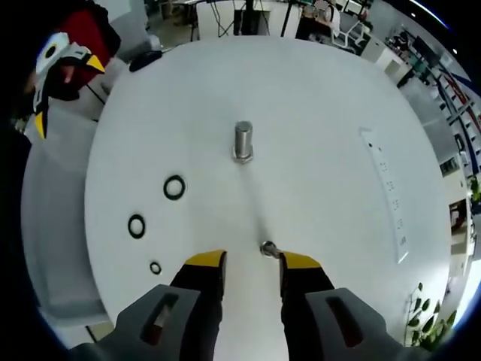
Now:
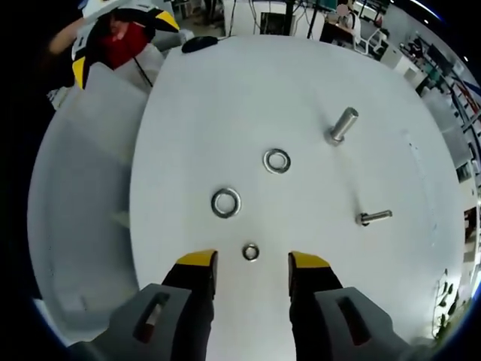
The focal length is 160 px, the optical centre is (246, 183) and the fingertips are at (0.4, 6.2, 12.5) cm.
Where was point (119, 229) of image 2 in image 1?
[81, 237]
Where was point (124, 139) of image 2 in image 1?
[83, 160]
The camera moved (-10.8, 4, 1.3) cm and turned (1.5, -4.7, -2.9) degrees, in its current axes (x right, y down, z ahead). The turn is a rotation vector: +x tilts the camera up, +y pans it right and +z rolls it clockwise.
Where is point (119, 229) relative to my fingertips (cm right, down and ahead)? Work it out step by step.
In image 1: (81, 237)
Lens distortion: too large to triangulate
Depth ≈ 16.9 cm
Right of the camera ≈ -18.2 cm
Down from the camera ≈ 6.5 cm
Offset = (right, down, depth) − fingertips = (-18.2, 6.5, 16.9) − (0.4, 6.2, 12.5) = (-18.6, 0.3, 4.4) cm
Between the fingers? no
